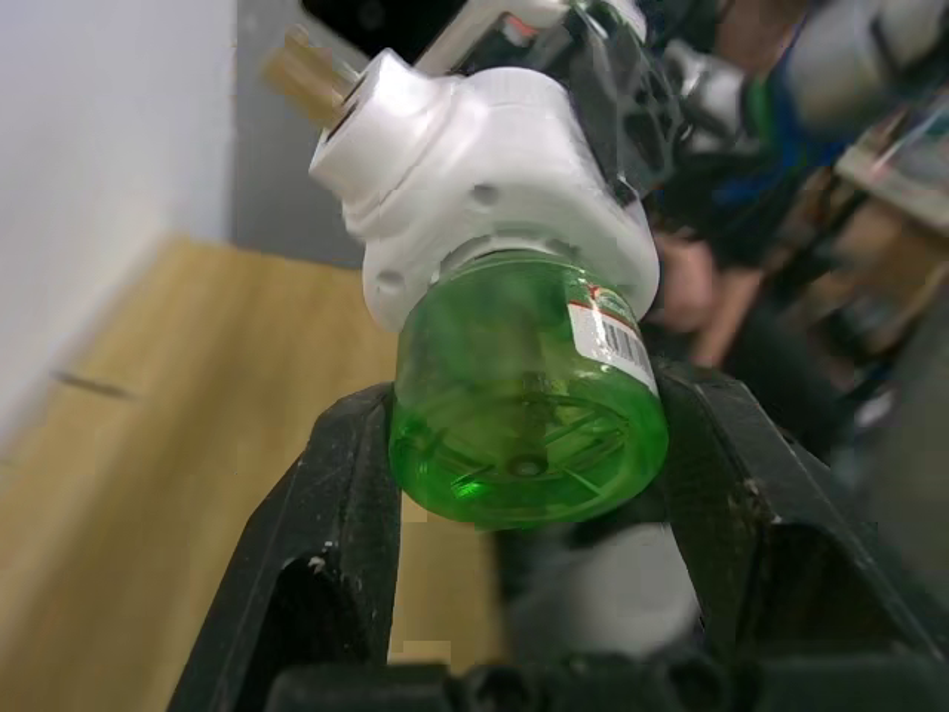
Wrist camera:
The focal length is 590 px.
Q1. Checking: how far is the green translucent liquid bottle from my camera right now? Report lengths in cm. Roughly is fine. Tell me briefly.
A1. The green translucent liquid bottle sits about 8 centimeters away.

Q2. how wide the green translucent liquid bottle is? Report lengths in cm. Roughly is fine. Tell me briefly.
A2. Looks like 4 centimeters.

